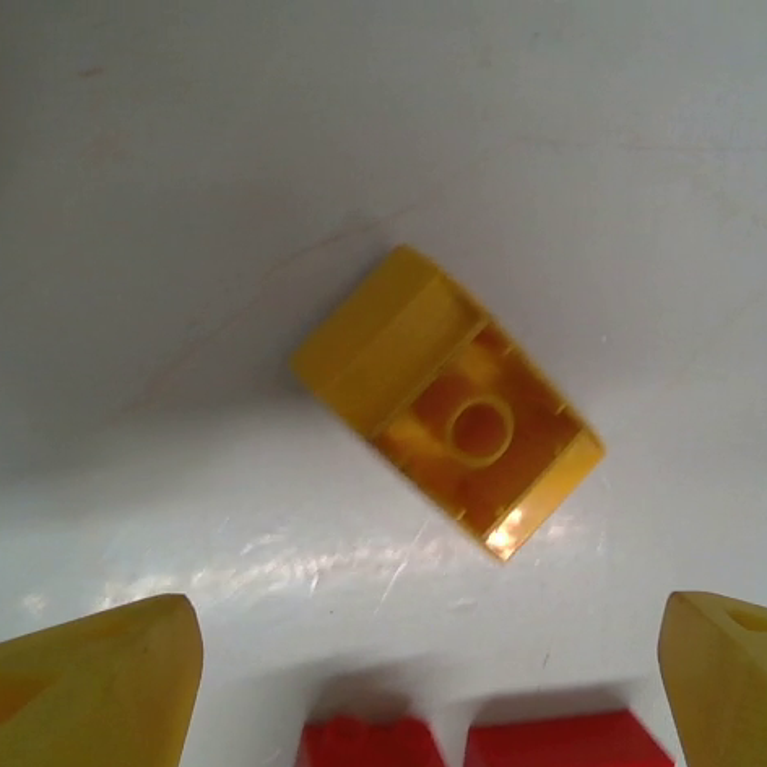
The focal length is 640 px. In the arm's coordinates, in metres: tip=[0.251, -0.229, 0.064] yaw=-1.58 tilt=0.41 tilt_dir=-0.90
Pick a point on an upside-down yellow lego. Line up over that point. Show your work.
Upside-down yellow lego: at (447, 407)
Where the gripper would land: (358, 512)
Error right in the picture ≈ 0.012 m
Error up in the picture ≈ 0.026 m
Picture right, in the arm's axes = (cos(yaw), sin(yaw)) = (cos(-1.58), sin(-1.58)) = (-0.009, -1.000)
Picture up, in the arm's axes = (-sin(yaw), cos(yaw)) = (1.000, -0.009)
Move = error right × picture right + error up × picture up = 0.012 × (-0.009, -1.000) + 0.026 × (1.000, -0.009) = (0.026, -0.012) m
New position = tip + move = (0.251, -0.229) + (0.026, -0.012) = (0.277, -0.241) m
Length of the move = √(0.026² + (-0.012)²) = 0.029 m
Lined up before the move (within 0.02 m)? 0.029 ≥ 0.02, so no
